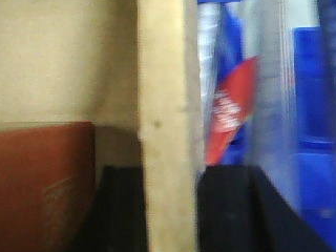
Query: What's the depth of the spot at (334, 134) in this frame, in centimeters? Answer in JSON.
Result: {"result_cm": 54}
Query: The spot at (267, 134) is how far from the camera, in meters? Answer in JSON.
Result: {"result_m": 0.54}
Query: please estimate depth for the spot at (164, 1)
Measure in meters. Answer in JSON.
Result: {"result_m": 0.08}
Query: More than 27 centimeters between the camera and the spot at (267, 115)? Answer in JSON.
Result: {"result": true}
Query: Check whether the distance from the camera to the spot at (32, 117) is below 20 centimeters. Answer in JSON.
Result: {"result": false}
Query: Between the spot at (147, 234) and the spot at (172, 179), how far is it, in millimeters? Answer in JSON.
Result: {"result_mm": 12}
